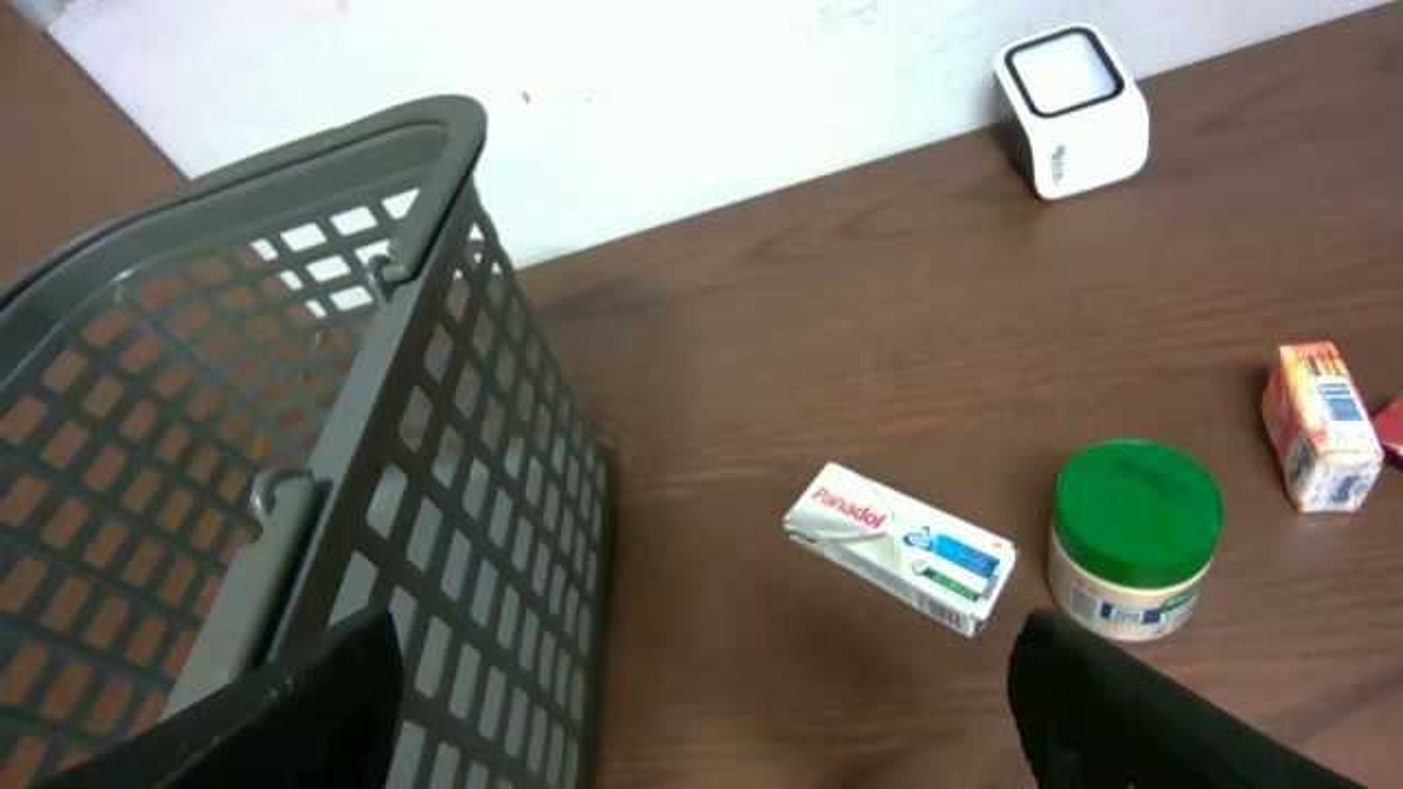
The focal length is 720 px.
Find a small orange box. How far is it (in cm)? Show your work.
Pixel: (1312, 408)
Edge pixels: (1294, 347), (1347, 512)
Apparent size = sqrt((1347 - 1294)**2 + (512 - 347)**2) = 173 px
Actual size ~ 8.6 cm
Distance = focal length * actual size / apparent size = 720 * 8.6 / 173 = 35.8 cm
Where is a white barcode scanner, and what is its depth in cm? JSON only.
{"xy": [1075, 112], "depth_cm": 53.9}
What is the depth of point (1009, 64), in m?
0.577
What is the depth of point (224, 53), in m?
0.601
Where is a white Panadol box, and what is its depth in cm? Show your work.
Pixel: (908, 546)
Edge pixels: (803, 495), (999, 593)
Apparent size = sqrt((999 - 803)**2 + (593 - 495)**2) = 219 px
Actual size ~ 12.1 cm
Distance = focal length * actual size / apparent size = 720 * 12.1 / 219 = 39.8 cm
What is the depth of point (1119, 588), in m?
0.308
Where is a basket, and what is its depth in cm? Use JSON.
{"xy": [290, 413], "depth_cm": 47.4}
